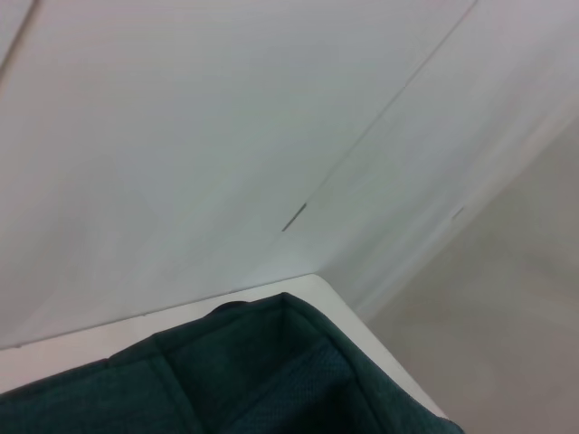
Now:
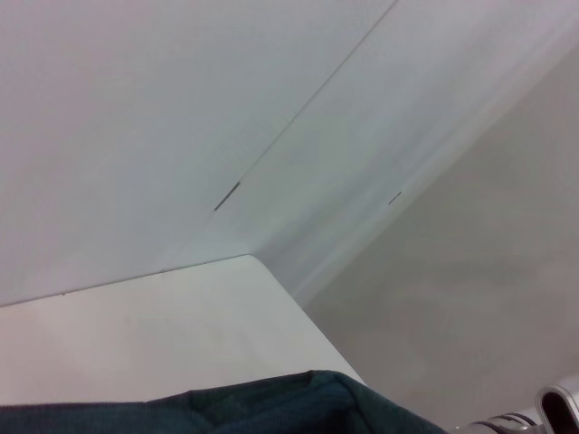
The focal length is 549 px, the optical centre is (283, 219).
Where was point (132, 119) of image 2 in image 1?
[208, 151]
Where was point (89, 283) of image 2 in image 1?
[166, 304]
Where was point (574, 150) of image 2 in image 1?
out of view
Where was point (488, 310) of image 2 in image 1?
[562, 326]
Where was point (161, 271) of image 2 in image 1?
[231, 291]
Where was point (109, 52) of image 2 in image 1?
[189, 93]
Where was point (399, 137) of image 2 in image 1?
[462, 152]
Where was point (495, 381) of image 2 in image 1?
[572, 399]
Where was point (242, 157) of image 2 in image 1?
[308, 180]
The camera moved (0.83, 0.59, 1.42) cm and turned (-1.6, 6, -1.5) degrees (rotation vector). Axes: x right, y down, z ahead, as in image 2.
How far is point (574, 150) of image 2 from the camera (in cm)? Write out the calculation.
Match in image 1: out of view, so can't triangulate
Depth by eye ≈ 152.0 cm
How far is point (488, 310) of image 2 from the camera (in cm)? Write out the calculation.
Match in image 1: (562, 326)
Lens distortion: small
Without the rotation = (562, 326) rotated by (1.6, -6, 1.5) degrees = (489, 312)
Shift in y = 312 - 310 = 2 px, too small to triangulate
Depth by eye ≈ 164.8 cm
